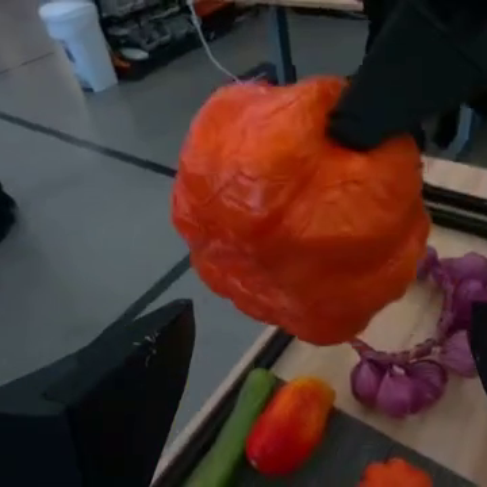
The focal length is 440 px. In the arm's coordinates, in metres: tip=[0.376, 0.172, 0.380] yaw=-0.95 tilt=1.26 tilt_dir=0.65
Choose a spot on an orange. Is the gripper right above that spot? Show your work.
Orange: pixel (298, 203)
Going straight down, the gripper lands: below the picture
Error right in the picture: about -0.008 m
Error up in the picture: about 0.014 m
Picture right, in the arm's axes = (cos(yaw), sin(yaw)) = (cos(-0.95), sin(-0.95)) = (0.582, -0.813)
Picture up, in the arm's axes = (-sin(yaw), cos(yaw)) = (0.813, 0.582)
Move = error right * picture right + error up * picture up = -0.008 * (0.582, -0.813) + 0.014 * (0.813, 0.582) = (0.007, 0.015) m
Goal = tip + move = (0.376, 0.172) + (0.007, 0.015) = (0.383, 0.187) m
Length of the move = sqrt(0.007^2 + 0.015^2) = 0.017 m
Lined up (within 0.02 m)? 0.017 < 0.02, so yes
